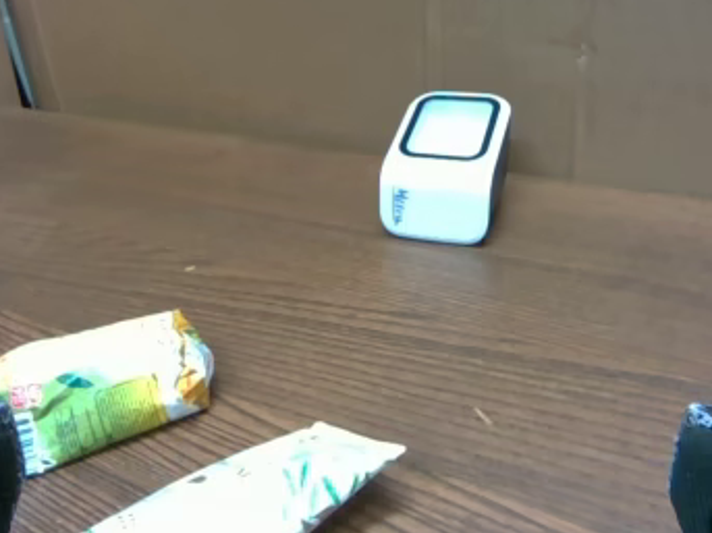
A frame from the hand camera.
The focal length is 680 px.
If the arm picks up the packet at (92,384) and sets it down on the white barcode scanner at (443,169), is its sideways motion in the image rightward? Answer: Yes
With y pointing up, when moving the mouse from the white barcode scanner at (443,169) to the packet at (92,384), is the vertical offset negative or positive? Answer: Negative
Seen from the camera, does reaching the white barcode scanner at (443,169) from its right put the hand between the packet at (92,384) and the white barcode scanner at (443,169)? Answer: No
